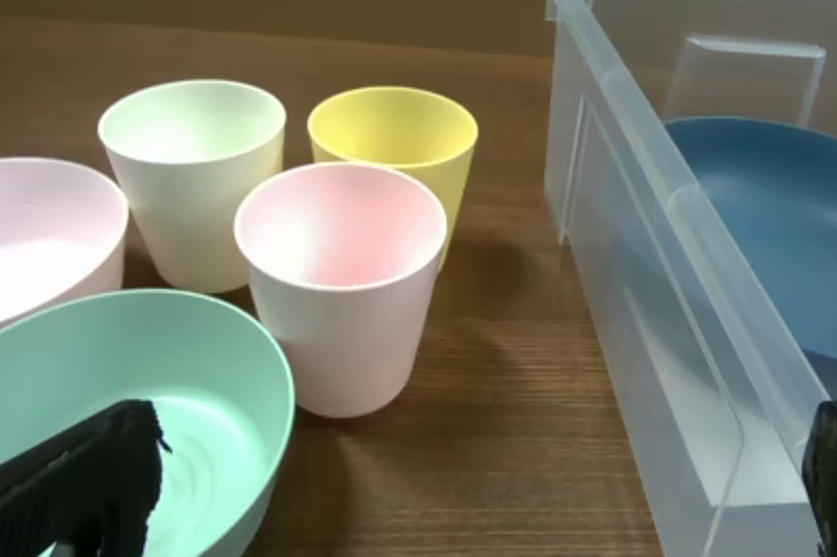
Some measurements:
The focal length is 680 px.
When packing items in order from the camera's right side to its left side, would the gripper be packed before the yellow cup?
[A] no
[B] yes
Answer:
B
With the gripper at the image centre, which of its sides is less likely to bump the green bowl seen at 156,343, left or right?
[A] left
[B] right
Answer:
B
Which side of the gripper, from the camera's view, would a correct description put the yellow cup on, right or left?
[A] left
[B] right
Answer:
A
